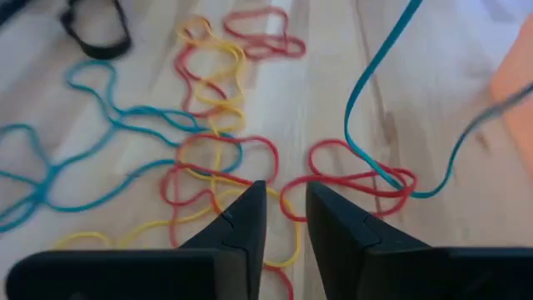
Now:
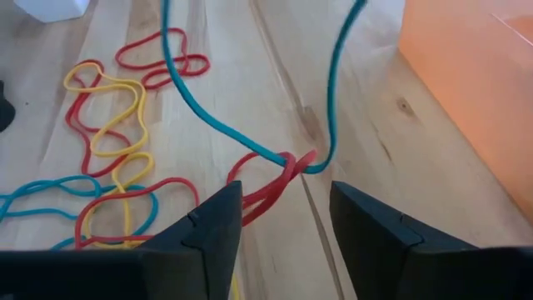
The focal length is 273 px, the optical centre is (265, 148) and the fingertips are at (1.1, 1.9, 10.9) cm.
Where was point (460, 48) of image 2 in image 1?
out of view
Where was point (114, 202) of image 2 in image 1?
[207, 142]
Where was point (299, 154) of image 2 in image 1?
[373, 152]
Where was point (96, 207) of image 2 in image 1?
[192, 142]
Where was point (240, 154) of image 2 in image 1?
[318, 138]
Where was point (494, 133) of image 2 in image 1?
out of view
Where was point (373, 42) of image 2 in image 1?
[465, 71]
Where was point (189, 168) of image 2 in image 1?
[274, 134]
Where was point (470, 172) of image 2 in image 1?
out of view
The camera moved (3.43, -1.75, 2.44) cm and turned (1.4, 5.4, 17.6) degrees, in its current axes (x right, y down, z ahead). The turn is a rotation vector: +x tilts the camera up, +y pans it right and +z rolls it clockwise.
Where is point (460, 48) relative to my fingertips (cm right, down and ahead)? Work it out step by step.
Match in image 1: out of view, so can't triangulate
Depth ≈ 15.4 cm
Right of the camera ≈ 11.2 cm
Down from the camera ≈ -5.7 cm
From the fingertips = (right, down, depth) - fingertips = (11.2, -5.7, 15.4) - (1.1, 1.9, 10.9) = (10.1, -7.6, 4.5) cm
Between the fingers? no
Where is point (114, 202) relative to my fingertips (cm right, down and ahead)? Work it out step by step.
Match in image 1: (207, 142)
Lens distortion: small
With the camera's turn undone = (207, 142) rotated by (-1.4, -5.4, -17.6) degrees = (182, 171)
Parallax in x = 182 - 114 = 68 px
Pixels from centre = 182 - 265 = -83 px
Depth = (focal length · move right - pixels from centre · move ahead) / parallax = (273 · 3.43 - (-83) · 2.44) / 68 = (936.39 - (-202.52)) / 68 = 1138.91 / 68 = 16.7 cm
Right of the camera = (x - centre x) · depth / focal length = (114 - 265) · 16.7 / 273 = -9.2 cm
Down from the camera = (y - centre y) · depth / focal length = (202 - 148) · 16.7 / 273 = 3.3 cm
From the fingertips = (right, down, depth) - fingertips = (-9.2, 3.3, 16.7) - (1.1, 1.9, 10.9) = (-10.3, 1.4, 5.8) cm
Between the fingers? no
